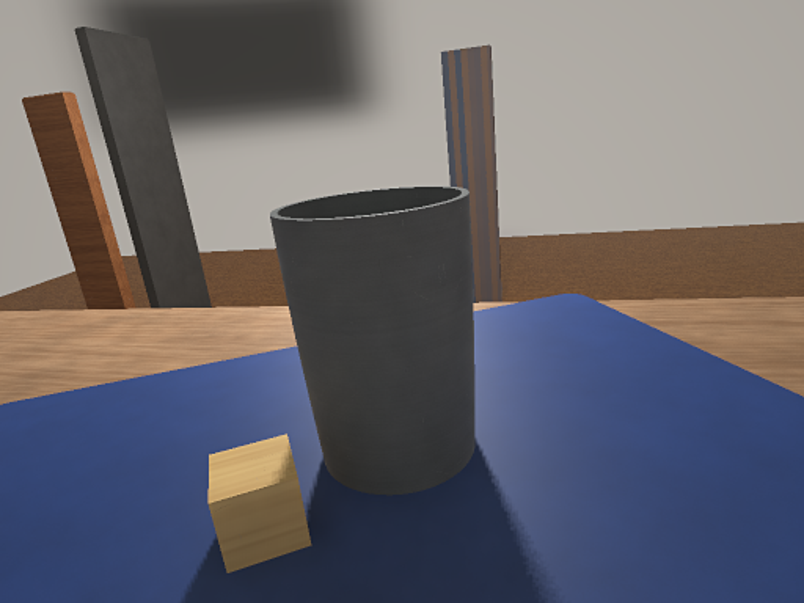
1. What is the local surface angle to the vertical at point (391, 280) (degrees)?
1
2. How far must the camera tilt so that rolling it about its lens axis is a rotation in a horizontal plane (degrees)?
71
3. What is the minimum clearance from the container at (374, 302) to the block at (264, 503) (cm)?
1.7
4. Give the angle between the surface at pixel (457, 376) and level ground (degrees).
87
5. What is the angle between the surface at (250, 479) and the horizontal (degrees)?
0
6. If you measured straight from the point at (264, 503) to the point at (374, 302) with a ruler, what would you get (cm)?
9.2
